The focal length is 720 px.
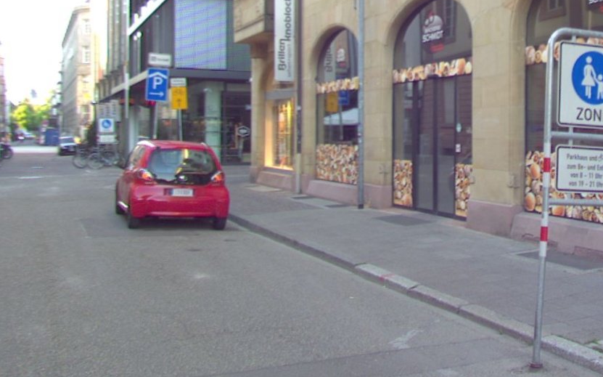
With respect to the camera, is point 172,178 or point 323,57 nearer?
point 172,178

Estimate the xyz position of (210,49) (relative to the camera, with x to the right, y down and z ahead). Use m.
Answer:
(-3.98, -6.09, 32.97)

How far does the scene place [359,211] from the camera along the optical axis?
13780mm

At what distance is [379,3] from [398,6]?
854 millimetres

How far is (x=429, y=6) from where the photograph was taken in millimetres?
12668

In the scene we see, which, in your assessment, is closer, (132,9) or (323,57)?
(323,57)

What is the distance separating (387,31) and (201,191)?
14.2 feet

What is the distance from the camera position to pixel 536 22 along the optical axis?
9.52m

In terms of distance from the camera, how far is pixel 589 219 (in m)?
8.40

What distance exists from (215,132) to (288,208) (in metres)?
19.5

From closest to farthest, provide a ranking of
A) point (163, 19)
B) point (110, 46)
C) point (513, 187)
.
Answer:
point (513, 187)
point (163, 19)
point (110, 46)

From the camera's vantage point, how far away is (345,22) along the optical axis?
14898 millimetres

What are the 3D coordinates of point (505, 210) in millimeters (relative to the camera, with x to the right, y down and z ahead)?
(2789, 302, 9662)

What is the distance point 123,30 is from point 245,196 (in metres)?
39.0

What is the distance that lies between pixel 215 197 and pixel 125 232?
1489mm

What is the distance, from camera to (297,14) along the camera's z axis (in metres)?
17.6

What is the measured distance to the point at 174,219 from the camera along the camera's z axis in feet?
41.4

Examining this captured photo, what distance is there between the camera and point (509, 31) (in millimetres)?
9485

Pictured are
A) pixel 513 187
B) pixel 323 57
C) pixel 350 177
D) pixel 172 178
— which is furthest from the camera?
pixel 323 57

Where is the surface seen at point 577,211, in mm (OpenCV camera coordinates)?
(3409, 282, 8632)

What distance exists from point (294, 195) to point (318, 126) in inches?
68.5

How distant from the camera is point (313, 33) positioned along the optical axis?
16602 mm

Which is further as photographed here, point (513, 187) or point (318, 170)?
point (318, 170)
